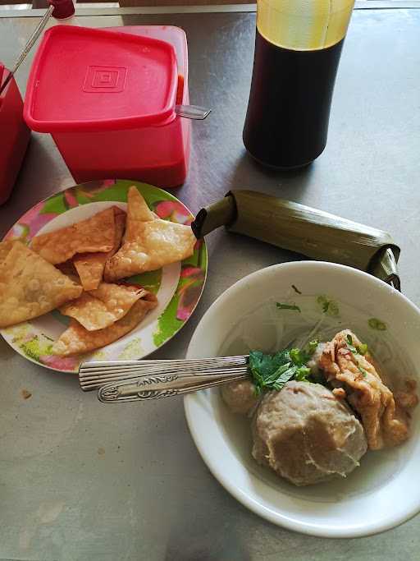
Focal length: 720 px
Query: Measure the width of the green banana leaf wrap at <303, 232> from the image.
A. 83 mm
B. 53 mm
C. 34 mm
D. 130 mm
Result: C
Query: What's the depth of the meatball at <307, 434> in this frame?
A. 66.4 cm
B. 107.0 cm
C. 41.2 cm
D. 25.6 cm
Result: C
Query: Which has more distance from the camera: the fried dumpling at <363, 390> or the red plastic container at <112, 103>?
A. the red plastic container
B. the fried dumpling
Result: A
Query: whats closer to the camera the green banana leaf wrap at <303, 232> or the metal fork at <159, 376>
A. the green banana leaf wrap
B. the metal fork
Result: B
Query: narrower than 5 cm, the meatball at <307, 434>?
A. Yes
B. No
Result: B
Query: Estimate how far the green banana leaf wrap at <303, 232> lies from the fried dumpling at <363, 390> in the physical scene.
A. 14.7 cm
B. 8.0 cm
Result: A
